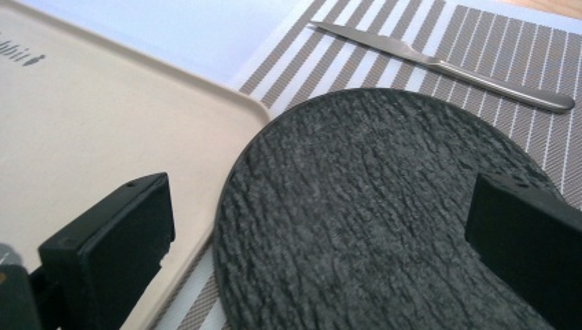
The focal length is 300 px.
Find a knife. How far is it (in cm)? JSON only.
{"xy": [438, 66], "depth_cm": 25.9}
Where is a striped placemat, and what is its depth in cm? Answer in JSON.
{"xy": [494, 41], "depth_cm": 27.8}
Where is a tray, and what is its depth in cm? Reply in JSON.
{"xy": [81, 124], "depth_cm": 24.4}
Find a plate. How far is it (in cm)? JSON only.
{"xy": [357, 200], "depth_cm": 19.3}
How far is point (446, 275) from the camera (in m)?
0.17
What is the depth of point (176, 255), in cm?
18.8
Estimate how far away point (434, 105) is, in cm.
21.5
